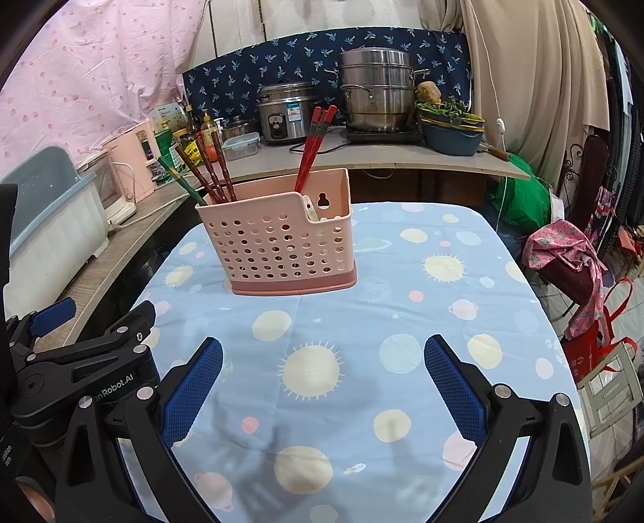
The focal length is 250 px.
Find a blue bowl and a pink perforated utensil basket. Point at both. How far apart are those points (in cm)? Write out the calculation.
Blue bowl: at (448, 140), depth ≈ 65.7 cm
Pink perforated utensil basket: at (271, 251), depth ≈ 30.3 cm
Offset across the image ≈ 61.3 cm
Depth offset = 65.7 - 30.3 = 35.4 cm
Distance = sqrt(offset across the image^2 + depth offset^2) = sqrt(61.3^2 + 35.4^2) = 70.8 cm
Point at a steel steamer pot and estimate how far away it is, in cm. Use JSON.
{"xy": [376, 77], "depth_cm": 63.2}
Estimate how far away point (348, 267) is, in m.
0.328
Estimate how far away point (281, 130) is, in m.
0.851
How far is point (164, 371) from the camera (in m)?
0.263
